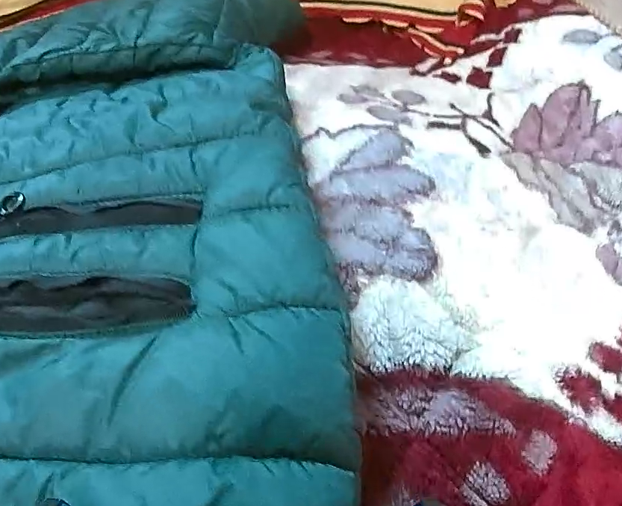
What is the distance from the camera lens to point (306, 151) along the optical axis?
9.98 inches

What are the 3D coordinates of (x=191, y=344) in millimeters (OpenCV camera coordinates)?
(-35, 27, 130)

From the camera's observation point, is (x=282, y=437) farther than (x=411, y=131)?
No

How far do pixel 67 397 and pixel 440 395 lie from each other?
0.128 metres

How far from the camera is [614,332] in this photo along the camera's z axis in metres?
0.187

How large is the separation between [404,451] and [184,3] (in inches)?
12.94

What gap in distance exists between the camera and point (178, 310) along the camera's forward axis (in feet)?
0.471

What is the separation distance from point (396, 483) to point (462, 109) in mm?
295

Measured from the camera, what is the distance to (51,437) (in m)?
0.112

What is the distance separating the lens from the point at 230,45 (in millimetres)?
278

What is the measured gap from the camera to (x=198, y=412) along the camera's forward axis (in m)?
0.115

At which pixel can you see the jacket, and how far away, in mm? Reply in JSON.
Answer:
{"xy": [95, 375], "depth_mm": 123}

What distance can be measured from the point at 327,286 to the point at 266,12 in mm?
285

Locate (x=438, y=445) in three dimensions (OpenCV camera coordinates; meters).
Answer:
(0.046, 0.064, 0.147)

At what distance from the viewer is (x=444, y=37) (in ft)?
1.380

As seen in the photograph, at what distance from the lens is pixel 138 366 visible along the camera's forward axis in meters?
0.124

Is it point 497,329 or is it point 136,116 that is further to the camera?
point 136,116

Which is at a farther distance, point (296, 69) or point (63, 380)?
point (296, 69)
